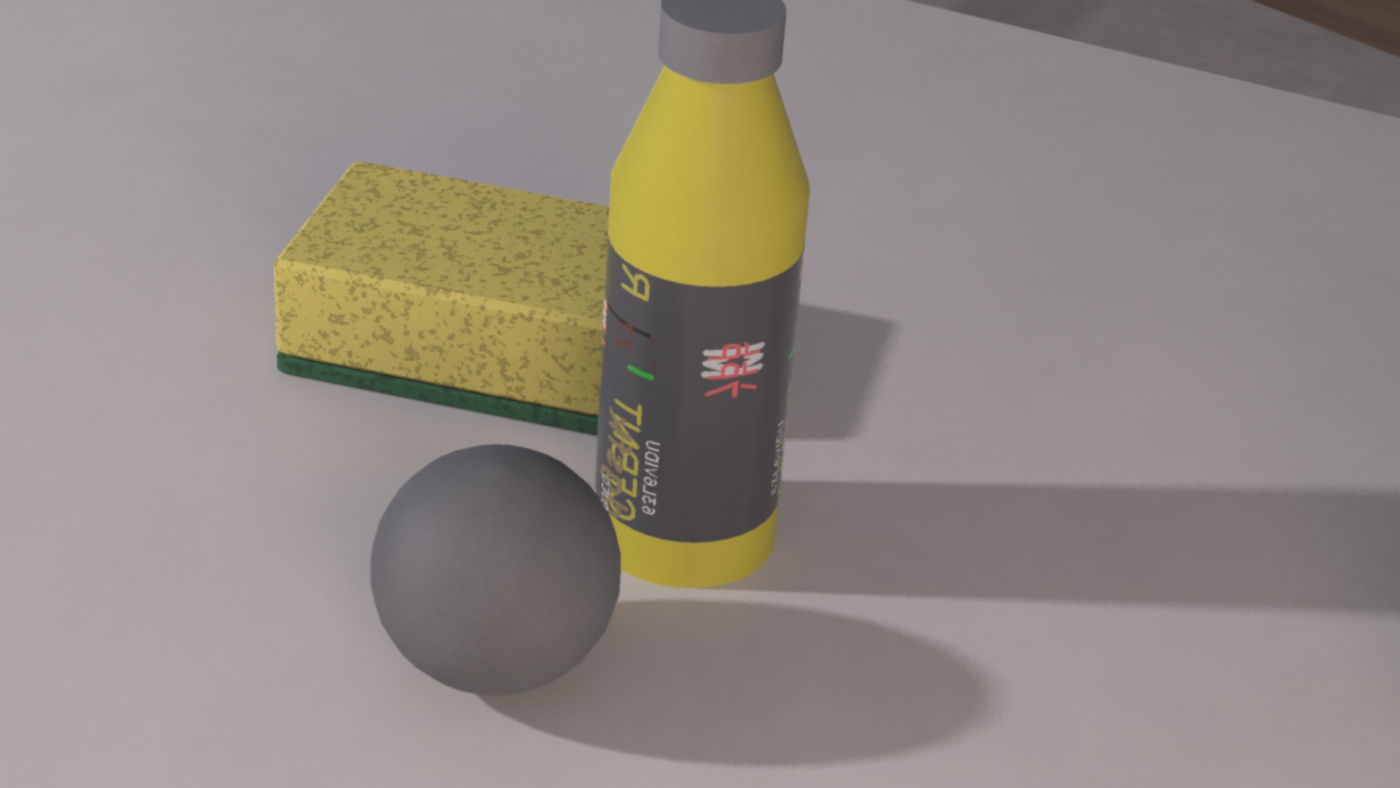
Of the surface at [643, 188] and the sponge at [448, 295], the one in front from the camera's view is the surface at [643, 188].
Along the camera's viewing axis, the ball at [495, 569] is 599 mm out.
Ranking the surface at [803, 135] and the surface at [489, 512] by depth, the farther comes out as the surface at [803, 135].
Straight-line distance, the bottle at [702, 301] to the ball at [495, 569]: 85 mm.
From the viewpoint of this photo, the bottle at [702, 301] is 629 mm away.
